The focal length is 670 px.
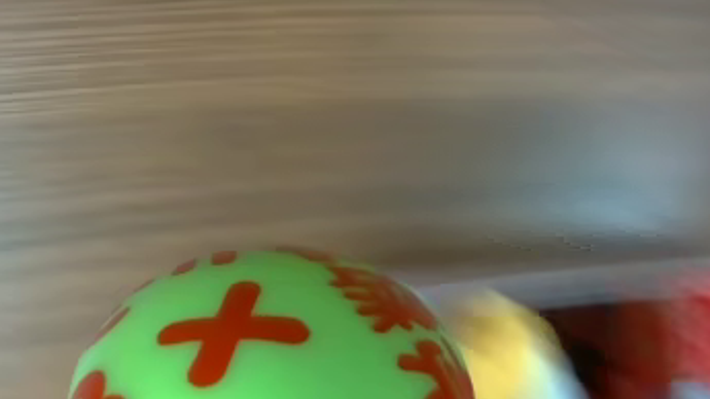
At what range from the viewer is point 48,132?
275mm

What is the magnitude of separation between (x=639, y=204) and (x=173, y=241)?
0.775 feet

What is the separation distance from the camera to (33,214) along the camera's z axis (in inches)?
10.75

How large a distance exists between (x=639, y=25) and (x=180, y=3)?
23.1 centimetres

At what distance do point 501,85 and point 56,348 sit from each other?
0.241 m

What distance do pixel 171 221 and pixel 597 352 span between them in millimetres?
209

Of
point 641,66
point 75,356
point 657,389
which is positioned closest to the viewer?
point 75,356

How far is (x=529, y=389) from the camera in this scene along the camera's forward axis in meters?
0.253

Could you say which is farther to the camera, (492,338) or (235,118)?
(235,118)

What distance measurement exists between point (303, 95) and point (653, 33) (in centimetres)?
18.7

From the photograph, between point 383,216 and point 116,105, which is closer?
point 116,105

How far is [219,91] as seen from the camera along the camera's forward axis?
29.7cm

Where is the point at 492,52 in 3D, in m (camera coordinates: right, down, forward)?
(0.065, -0.071, 0.337)

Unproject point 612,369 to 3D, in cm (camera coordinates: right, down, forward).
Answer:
(11.8, 7.9, 32.1)

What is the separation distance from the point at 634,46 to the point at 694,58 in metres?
0.036

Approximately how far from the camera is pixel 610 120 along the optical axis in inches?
14.02

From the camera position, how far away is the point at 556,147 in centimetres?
34.7

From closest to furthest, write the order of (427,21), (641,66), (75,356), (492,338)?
(492,338)
(75,356)
(427,21)
(641,66)

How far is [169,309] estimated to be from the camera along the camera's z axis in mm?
69

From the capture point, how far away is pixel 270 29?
0.305 meters

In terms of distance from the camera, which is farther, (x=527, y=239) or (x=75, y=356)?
(x=527, y=239)

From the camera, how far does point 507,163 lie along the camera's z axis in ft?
1.112

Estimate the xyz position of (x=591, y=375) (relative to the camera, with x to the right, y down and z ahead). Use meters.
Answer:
(0.112, 0.085, 0.332)
